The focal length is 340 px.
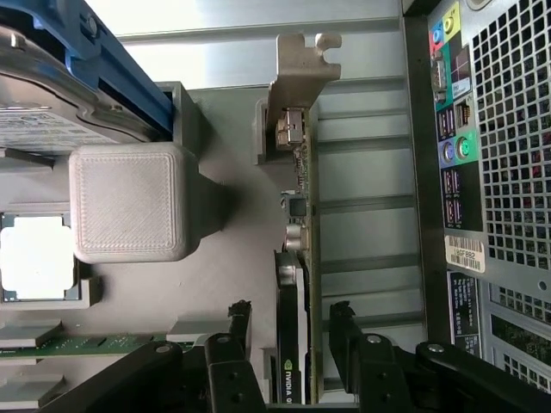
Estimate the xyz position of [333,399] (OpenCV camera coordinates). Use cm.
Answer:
(4.0, 12.7, 22.6)

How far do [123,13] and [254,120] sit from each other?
0.114 metres

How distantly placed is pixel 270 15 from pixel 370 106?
89mm

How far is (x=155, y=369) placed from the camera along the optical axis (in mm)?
89

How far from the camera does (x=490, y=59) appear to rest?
0.158m

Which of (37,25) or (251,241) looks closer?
(37,25)

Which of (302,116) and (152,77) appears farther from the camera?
(152,77)

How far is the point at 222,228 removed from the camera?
0.714 feet

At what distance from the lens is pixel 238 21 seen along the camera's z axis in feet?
0.731

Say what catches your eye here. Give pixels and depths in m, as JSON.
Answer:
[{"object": "black cooler shroud", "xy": [289, 318], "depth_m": 0.145}, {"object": "gpu", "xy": [298, 258], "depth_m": 0.152}]

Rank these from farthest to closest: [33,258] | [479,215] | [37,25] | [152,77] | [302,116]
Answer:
[152,77]
[33,258]
[479,215]
[302,116]
[37,25]

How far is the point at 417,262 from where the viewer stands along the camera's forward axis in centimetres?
22.7

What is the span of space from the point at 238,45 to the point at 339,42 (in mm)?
145

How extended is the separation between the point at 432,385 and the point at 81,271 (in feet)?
0.656

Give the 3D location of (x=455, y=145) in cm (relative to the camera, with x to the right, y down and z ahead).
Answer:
(10.3, -3.7, 19.1)

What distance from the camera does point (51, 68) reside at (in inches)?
3.53

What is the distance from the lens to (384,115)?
0.742 feet

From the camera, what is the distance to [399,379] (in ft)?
0.267
